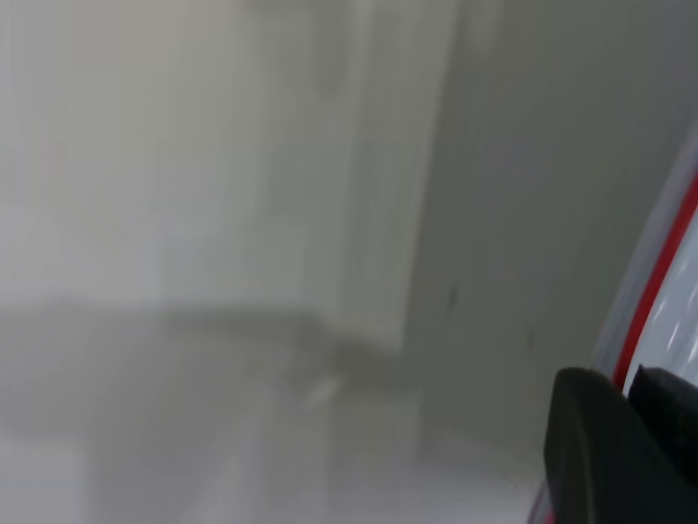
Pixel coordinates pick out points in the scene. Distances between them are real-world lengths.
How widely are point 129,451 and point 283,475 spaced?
0.043 m

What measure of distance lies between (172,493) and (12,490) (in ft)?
0.131

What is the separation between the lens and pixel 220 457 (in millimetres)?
190

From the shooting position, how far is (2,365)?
0.175m

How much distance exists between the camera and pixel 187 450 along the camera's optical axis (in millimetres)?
188

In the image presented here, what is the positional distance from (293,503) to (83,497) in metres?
0.057

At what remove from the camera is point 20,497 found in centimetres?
17.2

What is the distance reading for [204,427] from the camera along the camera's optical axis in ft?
0.622

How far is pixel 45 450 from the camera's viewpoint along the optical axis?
0.582 ft

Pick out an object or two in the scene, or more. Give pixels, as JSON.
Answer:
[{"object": "strip", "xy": [660, 273]}]

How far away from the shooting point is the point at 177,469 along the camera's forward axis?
18.6cm

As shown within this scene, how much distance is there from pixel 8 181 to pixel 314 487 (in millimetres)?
120

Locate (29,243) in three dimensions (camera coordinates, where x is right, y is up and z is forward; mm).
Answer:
(-87, 7, 180)

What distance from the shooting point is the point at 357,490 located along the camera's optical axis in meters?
0.200

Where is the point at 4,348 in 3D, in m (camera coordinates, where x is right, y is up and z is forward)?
(-0.091, -0.020, 0.175)
